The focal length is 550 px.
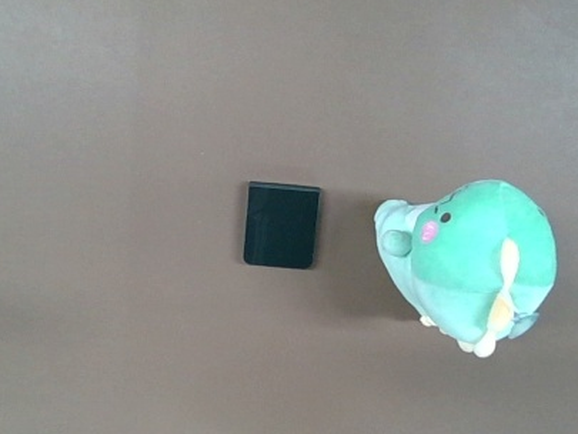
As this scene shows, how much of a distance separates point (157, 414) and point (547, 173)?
19.09 inches

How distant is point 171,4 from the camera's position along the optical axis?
21.18 inches

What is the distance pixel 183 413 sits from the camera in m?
0.602

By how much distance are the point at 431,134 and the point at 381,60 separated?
0.288 feet

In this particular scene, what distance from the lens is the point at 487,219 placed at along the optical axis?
15.94 inches

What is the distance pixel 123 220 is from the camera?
56.7 centimetres

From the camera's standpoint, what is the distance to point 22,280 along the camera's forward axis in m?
0.573

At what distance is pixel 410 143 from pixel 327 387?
27.4 centimetres

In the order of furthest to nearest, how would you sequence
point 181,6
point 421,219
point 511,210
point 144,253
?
1. point 144,253
2. point 181,6
3. point 421,219
4. point 511,210

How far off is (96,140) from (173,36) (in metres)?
0.129

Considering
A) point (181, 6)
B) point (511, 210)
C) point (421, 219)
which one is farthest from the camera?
point (181, 6)

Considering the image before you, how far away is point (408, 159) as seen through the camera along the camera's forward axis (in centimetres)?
56.9

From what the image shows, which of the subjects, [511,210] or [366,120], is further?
[366,120]

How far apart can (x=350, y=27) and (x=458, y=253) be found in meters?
0.258

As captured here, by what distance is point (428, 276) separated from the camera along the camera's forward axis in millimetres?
428

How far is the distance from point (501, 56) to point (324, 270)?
0.269 m

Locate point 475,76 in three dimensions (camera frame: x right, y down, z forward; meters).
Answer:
(0.180, -0.135, 0.559)

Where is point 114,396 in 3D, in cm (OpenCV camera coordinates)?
(-19.6, 20.2, 59.6)

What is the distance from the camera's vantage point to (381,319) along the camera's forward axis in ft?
1.945

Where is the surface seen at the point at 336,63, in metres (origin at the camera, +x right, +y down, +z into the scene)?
(0.045, -0.148, 0.552)

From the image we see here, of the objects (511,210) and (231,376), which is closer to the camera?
(511,210)

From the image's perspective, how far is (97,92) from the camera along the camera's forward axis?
1.795ft

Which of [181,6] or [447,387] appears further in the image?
[447,387]
